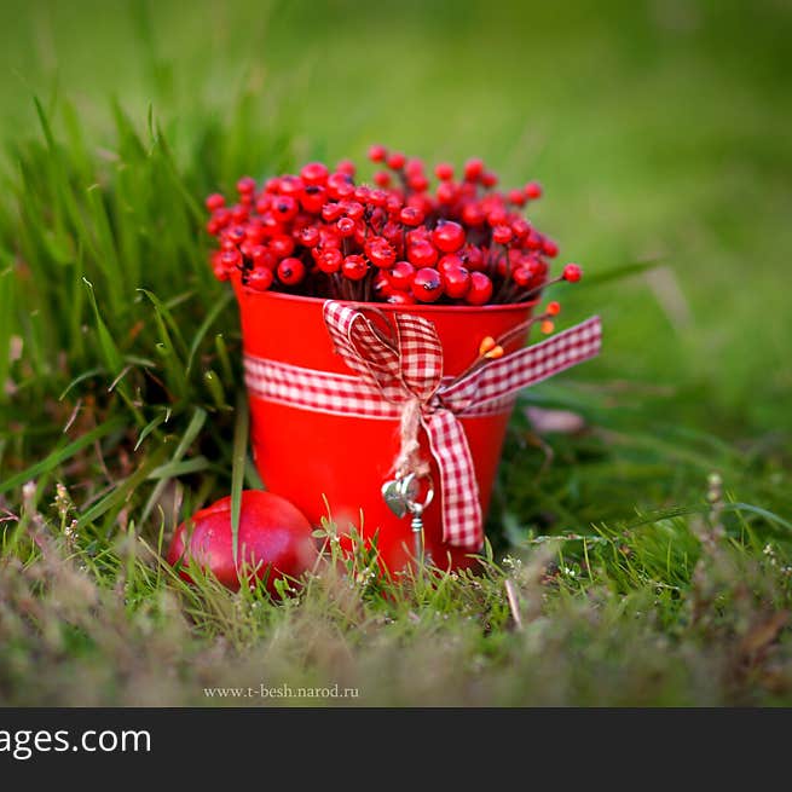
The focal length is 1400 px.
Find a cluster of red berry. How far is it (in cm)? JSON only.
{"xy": [385, 236], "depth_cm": 58.3}
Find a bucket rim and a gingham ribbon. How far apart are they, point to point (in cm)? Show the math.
Bucket rim: pixel (386, 306), depth: about 56.6 cm
Gingham ribbon: pixel (421, 382), depth: about 57.6 cm
Offset across the image: about 3.4 cm
Depth offset = 57.6 - 56.6 = 1.0 cm
Total distance = sqrt(offset across the image^2 + depth offset^2) = sqrt(3.4^2 + 1.0^2) = 3.5 cm
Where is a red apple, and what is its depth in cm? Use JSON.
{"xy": [258, 539], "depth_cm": 57.8}
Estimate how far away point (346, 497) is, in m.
0.601
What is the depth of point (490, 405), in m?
0.599
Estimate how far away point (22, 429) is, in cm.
64.4
